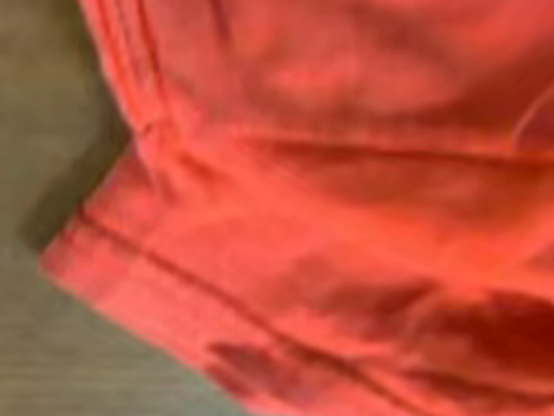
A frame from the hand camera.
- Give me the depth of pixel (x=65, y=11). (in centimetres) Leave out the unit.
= 15.4
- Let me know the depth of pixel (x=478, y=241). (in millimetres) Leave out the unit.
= 178
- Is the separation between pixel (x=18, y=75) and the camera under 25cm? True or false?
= True.
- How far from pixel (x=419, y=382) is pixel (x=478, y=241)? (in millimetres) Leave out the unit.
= 41
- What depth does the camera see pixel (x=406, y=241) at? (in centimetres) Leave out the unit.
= 17.7
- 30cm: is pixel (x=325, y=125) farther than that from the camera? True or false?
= False.
